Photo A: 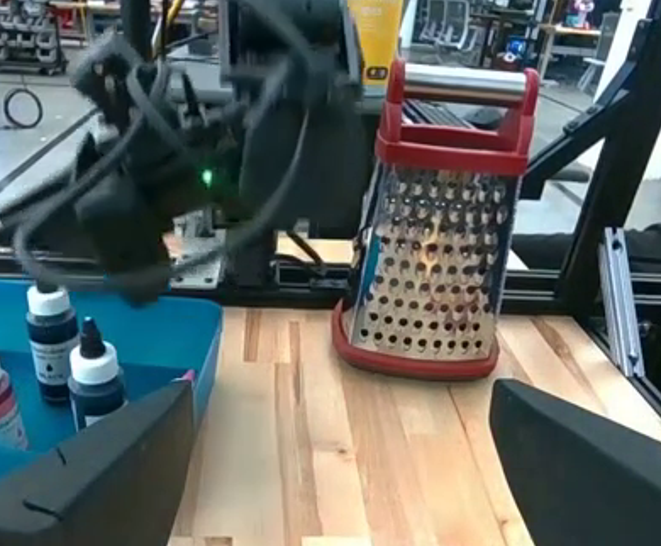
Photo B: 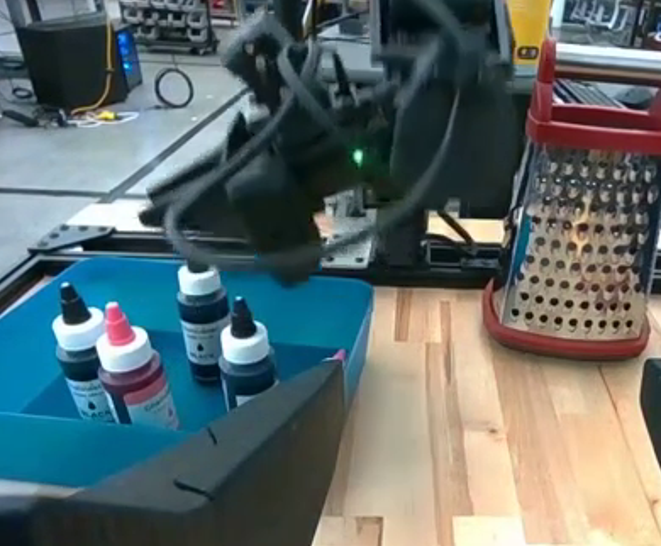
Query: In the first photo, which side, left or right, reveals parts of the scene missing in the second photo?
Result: Right
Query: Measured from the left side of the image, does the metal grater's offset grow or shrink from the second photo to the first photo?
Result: Shrink
